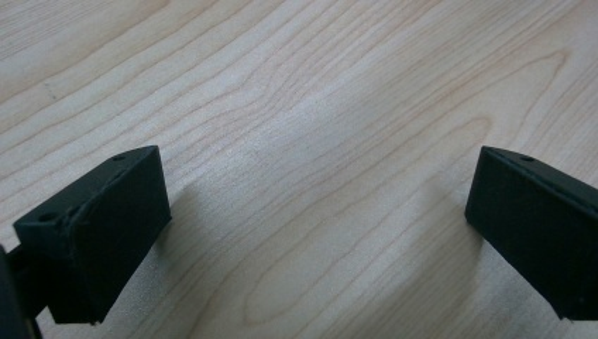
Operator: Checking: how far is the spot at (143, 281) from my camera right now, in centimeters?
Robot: Its depth is about 8.6 cm.
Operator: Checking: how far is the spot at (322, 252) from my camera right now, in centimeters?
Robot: Its depth is about 8.9 cm.
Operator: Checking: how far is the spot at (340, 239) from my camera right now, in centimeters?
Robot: Its depth is about 9.1 cm.
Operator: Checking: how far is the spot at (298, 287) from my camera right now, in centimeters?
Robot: Its depth is about 8.6 cm.
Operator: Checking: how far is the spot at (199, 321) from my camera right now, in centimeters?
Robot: Its depth is about 8.2 cm.
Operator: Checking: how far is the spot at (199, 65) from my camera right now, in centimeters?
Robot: Its depth is about 11.2 cm.
